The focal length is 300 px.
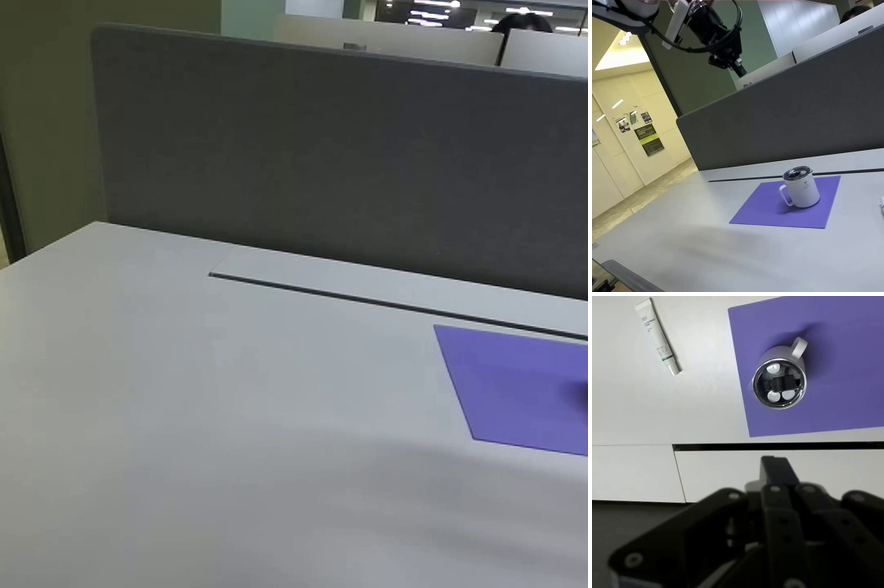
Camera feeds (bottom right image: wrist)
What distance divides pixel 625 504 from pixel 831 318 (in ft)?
2.24

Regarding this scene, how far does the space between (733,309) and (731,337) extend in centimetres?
4.7

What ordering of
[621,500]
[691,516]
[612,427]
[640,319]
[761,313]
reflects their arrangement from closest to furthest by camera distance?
[691,516] < [761,313] < [640,319] < [612,427] < [621,500]

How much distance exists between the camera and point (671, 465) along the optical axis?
72.1 cm

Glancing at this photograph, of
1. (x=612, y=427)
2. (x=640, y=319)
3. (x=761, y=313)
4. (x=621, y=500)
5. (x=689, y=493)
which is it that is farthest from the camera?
(x=621, y=500)

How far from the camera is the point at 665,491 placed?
76.5 cm

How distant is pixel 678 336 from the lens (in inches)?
22.27

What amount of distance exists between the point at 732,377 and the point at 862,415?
10.39 inches

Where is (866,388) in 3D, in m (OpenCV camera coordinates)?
(0.235, -0.099, 0.562)

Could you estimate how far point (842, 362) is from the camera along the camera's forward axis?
0.55 metres

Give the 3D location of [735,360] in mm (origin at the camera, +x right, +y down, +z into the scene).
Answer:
(-6, -156, 573)

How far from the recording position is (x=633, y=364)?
607mm

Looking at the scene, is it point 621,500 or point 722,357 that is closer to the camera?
point 722,357

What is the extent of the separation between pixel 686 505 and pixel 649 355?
0.39 metres

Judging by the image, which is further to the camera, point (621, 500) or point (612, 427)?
point (621, 500)

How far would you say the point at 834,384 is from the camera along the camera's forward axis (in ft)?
1.86

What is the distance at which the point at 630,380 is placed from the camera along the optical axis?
627mm

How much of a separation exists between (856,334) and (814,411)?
0.15 m

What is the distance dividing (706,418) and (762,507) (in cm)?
54.3

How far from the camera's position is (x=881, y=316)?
50.3 centimetres

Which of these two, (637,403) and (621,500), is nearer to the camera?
(637,403)

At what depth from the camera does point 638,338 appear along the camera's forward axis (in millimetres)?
579

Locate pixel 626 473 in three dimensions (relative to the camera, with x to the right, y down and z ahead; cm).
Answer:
(-29.0, 8.3, 75.7)
